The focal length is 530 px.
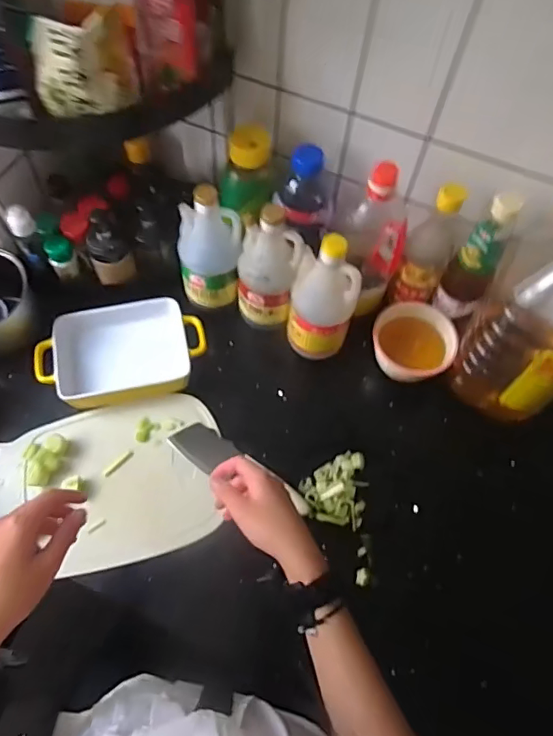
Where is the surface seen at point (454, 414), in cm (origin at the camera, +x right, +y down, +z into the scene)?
(26.3, 6.8, 78.8)

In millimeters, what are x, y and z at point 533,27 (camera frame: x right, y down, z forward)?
(251, -333, 521)

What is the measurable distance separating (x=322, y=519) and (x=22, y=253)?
56.4cm

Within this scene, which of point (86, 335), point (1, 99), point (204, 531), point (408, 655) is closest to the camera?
point (1, 99)

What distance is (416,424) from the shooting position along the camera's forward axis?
0.771 m

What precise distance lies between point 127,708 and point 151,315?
511 millimetres

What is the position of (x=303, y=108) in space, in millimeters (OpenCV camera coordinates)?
(35, -343, 702)

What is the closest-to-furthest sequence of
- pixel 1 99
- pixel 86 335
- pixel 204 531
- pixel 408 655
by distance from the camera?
pixel 1 99, pixel 408 655, pixel 204 531, pixel 86 335

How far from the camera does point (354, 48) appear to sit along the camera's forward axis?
60.6cm

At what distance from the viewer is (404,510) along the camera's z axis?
71.0 centimetres

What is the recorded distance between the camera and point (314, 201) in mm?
731

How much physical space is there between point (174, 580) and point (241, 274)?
1.367ft

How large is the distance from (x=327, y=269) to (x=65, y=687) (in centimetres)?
58.4

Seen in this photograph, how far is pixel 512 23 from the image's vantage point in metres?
0.524

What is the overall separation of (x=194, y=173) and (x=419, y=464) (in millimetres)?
581

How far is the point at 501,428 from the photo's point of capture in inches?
30.25

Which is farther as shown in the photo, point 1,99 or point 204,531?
point 204,531

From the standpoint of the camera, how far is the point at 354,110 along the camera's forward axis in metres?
0.671

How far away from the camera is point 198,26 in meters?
0.591

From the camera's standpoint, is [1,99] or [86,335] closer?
[1,99]

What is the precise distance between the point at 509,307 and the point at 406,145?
9.64 inches

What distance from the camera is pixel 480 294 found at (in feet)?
2.437

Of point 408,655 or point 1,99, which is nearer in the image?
point 1,99
